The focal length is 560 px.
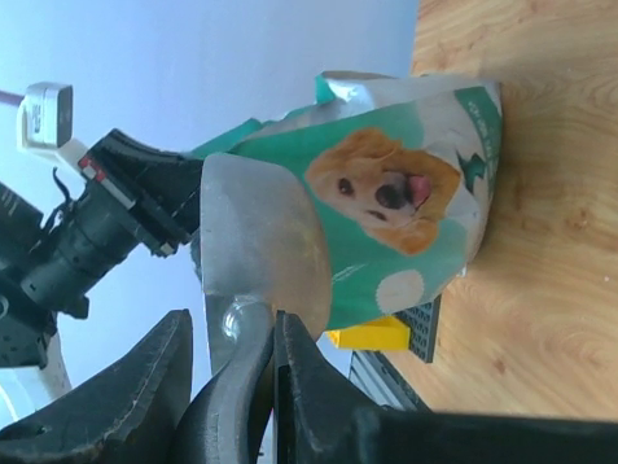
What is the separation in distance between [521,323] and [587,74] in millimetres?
224

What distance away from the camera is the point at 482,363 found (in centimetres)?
60.2

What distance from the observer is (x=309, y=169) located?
1.434 feet

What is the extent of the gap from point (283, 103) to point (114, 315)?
444mm

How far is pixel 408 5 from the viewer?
90.4cm

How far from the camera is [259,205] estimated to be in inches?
7.00

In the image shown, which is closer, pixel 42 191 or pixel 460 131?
pixel 460 131

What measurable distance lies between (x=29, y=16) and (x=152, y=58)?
18.6 cm

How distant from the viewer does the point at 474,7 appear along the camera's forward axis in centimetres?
67.4

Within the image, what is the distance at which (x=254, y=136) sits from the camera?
0.429 meters

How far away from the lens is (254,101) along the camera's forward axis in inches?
34.63

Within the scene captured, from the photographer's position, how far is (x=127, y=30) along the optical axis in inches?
32.16

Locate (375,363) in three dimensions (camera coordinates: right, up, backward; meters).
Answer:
(0.104, -0.212, -0.904)

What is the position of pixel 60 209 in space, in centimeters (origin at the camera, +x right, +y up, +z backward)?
(-19.6, 1.8, -41.9)

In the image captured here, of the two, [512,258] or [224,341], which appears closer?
[224,341]

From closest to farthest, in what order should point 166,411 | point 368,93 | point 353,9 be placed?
point 166,411 < point 368,93 < point 353,9

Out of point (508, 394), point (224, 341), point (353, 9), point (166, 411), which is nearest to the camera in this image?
point (166, 411)

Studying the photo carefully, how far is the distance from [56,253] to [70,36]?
1.690 feet

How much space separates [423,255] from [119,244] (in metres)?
0.258

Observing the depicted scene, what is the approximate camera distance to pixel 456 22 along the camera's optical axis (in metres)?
0.714

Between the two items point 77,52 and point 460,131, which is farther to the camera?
point 77,52

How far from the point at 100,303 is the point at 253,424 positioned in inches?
33.81

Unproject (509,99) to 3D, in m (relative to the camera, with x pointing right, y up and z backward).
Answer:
(0.200, 0.133, -0.590)
